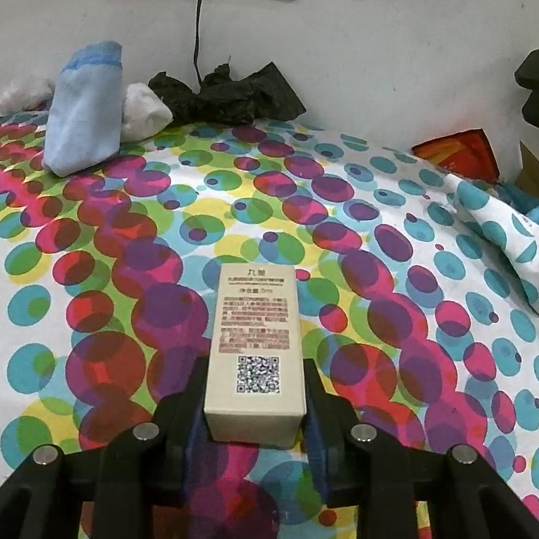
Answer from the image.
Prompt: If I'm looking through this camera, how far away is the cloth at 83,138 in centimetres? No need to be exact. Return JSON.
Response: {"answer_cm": 19}

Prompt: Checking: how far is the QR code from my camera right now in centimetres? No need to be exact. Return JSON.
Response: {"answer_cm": 10}

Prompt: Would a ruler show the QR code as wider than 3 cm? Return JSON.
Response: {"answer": false}

